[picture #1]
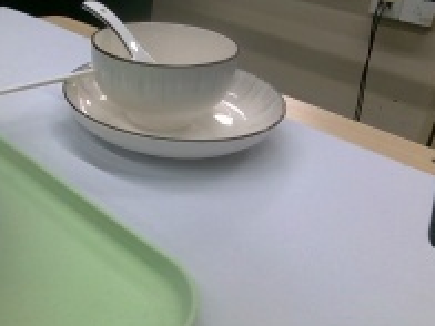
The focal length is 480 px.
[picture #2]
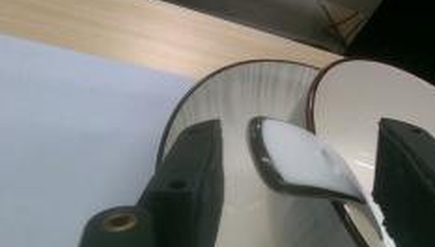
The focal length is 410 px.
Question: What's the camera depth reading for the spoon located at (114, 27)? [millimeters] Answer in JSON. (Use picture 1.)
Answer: {"result_mm": 375}

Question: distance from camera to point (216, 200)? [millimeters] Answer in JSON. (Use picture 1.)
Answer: {"result_mm": 318}

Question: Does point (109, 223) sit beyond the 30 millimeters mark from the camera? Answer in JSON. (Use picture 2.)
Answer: {"result": true}

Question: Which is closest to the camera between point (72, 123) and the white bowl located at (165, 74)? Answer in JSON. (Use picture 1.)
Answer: {"result": "white bowl located at (165, 74)"}

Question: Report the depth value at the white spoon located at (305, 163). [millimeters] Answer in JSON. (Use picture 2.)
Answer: {"result_mm": 79}

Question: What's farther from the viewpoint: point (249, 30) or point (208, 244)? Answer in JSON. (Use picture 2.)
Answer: {"result": "point (249, 30)"}

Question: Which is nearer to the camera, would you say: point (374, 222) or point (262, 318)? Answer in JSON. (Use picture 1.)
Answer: {"result": "point (262, 318)"}

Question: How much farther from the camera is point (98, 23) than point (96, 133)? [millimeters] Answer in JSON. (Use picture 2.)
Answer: {"result_mm": 83}

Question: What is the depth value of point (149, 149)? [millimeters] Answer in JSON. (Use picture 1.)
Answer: {"result_mm": 328}

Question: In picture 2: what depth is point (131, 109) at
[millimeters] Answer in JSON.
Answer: {"result_mm": 191}

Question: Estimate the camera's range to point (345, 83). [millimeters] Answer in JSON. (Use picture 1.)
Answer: {"result_mm": 1614}

